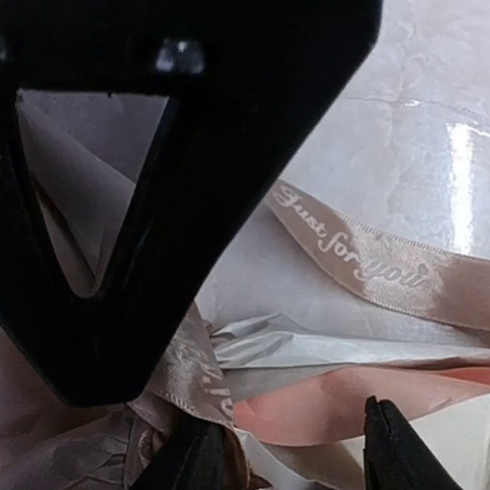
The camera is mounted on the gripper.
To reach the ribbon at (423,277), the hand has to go right.
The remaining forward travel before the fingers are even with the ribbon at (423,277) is 6 centimetres.
